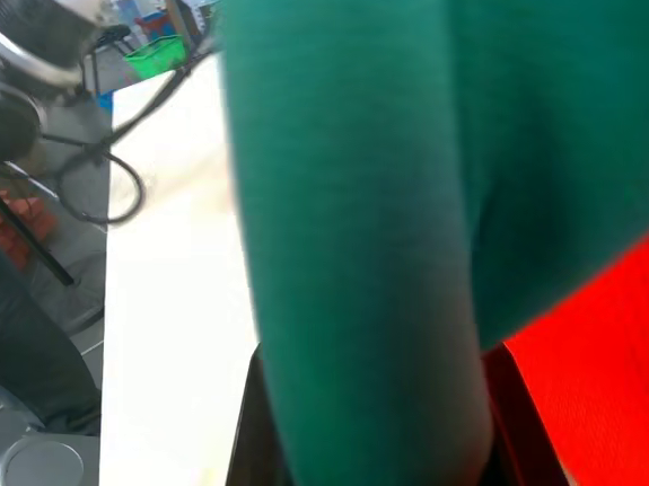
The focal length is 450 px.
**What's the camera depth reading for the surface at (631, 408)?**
about 10.6 centimeters

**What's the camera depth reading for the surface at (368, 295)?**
about 5.2 centimeters

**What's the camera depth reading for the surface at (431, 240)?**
about 5.4 centimeters

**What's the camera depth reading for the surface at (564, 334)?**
about 11.0 centimeters

